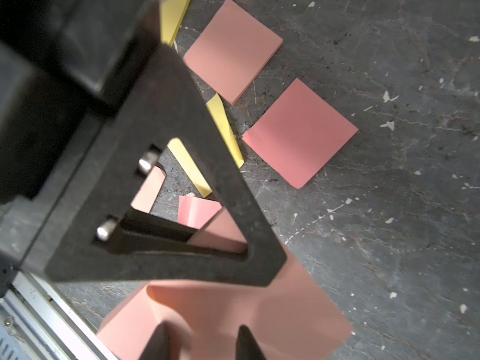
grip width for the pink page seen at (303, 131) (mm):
75
